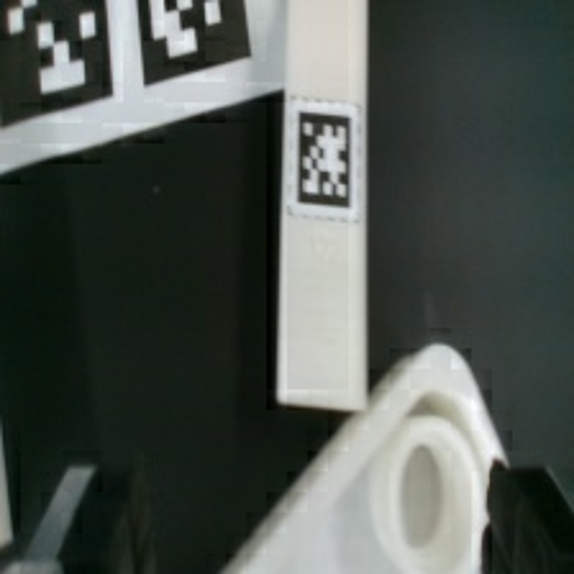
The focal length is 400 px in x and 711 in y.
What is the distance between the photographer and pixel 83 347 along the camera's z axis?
167 millimetres

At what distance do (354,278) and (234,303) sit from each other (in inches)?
2.15

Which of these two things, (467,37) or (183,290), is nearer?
(183,290)

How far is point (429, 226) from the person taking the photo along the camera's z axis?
18.0 cm

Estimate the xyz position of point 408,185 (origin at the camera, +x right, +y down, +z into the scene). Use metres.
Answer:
(0.053, -0.024, 0.182)

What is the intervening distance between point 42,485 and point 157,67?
0.356 ft

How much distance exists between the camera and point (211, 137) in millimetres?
180

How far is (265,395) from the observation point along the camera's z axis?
168mm

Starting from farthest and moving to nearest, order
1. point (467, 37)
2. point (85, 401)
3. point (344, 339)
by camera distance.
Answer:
point (467, 37)
point (85, 401)
point (344, 339)

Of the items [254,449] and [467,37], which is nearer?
[254,449]

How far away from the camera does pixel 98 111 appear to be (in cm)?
17.9

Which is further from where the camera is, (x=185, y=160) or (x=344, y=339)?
(x=185, y=160)

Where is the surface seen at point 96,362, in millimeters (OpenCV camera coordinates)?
(-80, 18, 166)

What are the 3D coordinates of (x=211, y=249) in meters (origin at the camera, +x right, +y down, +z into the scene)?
(-0.034, -0.008, 0.174)

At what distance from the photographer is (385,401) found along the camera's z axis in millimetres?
138

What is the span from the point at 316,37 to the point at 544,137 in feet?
0.371

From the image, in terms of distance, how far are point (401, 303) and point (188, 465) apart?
0.097 metres

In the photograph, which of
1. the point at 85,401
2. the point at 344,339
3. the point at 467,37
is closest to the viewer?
the point at 344,339

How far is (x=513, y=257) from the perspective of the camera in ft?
0.592

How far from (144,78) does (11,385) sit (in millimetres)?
90

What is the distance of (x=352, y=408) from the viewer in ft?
0.455

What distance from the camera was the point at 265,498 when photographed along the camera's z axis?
6.42 inches

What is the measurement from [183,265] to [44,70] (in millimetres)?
80
